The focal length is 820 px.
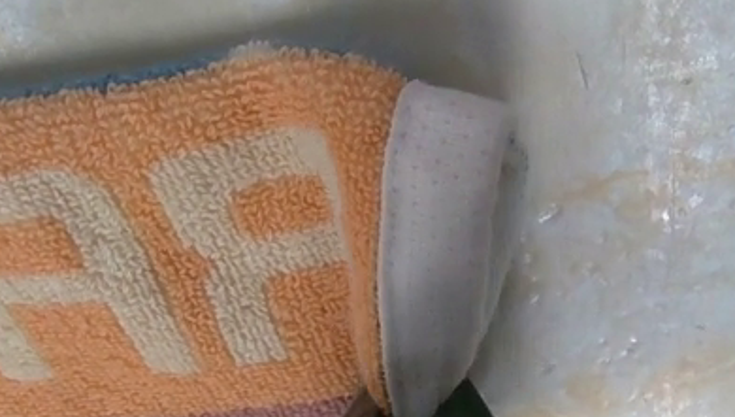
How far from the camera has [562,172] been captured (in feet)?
0.413

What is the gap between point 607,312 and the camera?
0.451 feet

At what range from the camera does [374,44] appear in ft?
0.394

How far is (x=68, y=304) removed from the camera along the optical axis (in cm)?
14.0

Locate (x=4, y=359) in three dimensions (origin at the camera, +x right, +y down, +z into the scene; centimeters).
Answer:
(-6.3, 2.7, 14.7)

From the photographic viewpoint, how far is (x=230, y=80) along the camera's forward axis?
0.390ft

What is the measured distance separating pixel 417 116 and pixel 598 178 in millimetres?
32

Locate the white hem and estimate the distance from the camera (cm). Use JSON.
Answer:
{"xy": [443, 236], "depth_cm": 12.0}

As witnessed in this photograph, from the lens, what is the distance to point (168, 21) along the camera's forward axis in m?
0.122

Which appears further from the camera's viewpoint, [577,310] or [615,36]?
[577,310]

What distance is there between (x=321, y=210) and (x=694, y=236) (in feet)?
0.198

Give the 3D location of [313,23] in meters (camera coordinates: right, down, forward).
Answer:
(-0.007, -0.026, 0.120)

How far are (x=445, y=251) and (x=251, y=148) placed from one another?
3.2 cm

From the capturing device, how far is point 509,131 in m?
0.120

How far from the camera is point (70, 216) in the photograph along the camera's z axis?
0.428 feet

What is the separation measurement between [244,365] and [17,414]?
1.81 inches
